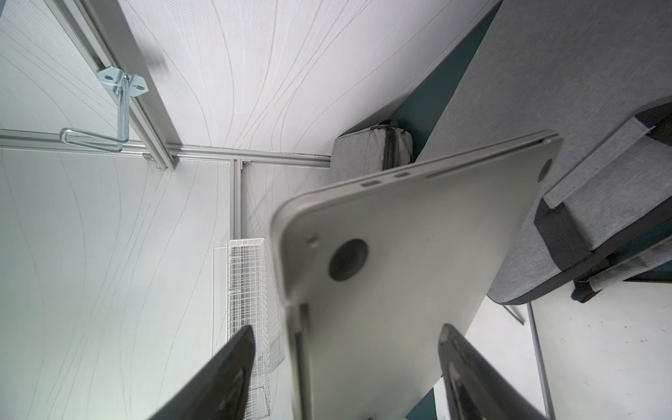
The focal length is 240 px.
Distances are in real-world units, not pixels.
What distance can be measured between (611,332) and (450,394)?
320mm

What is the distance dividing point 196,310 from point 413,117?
716 millimetres

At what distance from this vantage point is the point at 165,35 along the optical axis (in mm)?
357

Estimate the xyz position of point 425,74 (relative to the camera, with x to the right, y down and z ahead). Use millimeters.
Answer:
(189, -272, 524)

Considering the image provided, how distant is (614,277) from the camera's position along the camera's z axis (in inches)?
9.89

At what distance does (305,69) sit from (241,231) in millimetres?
473

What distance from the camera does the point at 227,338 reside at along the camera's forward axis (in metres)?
0.637

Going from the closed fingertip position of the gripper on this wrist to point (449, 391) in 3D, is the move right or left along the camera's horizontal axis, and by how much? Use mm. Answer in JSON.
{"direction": "right", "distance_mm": 37}

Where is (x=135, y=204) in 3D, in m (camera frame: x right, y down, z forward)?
(-0.537, -0.003, 0.615)

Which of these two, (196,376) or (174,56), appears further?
(174,56)

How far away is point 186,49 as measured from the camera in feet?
1.256

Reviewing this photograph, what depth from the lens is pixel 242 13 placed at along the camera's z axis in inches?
13.48

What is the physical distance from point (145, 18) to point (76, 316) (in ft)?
2.032

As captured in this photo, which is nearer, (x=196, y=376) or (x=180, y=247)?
(x=196, y=376)

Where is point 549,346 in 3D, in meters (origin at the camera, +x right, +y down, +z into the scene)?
(0.273, 0.172, 0.308)

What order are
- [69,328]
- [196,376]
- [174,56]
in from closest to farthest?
[196,376] < [174,56] < [69,328]

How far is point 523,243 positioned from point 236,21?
502mm

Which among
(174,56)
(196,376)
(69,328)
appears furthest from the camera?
(69,328)

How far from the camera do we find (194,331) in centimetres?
61.0

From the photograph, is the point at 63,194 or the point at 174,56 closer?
the point at 174,56

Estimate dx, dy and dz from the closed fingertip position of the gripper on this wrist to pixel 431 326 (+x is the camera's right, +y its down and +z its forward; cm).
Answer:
(5.8, 2.2, 5.5)

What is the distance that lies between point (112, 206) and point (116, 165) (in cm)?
10.1

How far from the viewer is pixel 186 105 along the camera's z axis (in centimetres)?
50.7

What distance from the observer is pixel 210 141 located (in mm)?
657

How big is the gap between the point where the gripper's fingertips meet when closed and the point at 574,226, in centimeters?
31.3

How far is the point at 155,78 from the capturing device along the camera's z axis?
431mm

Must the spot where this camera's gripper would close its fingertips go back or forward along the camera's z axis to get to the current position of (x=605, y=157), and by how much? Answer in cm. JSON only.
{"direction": "forward", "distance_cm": 14.4}
